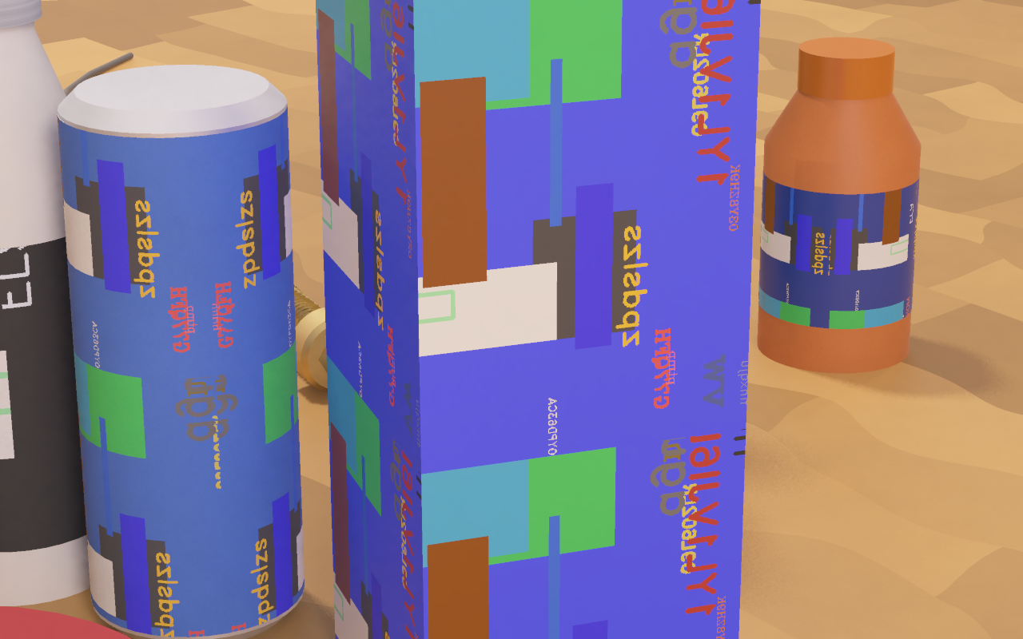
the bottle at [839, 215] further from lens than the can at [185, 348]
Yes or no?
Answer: yes
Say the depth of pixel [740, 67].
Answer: approx. 46.0cm
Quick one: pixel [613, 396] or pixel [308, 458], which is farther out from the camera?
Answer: pixel [308, 458]
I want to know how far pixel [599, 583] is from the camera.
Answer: approx. 48.8cm
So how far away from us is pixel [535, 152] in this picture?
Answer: approx. 45.1cm
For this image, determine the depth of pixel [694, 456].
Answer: approx. 48.5cm
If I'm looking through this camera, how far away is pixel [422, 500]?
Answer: approx. 46.7cm
